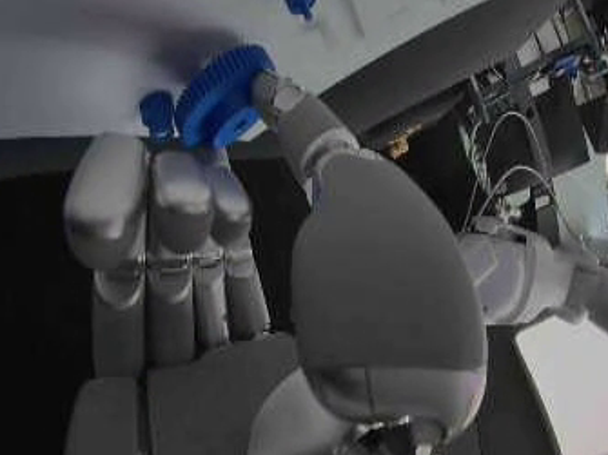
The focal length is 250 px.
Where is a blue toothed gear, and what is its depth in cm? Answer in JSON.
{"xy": [215, 109], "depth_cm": 11.7}
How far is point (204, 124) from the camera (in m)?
0.121
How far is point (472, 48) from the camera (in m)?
0.265
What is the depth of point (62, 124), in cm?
11.3
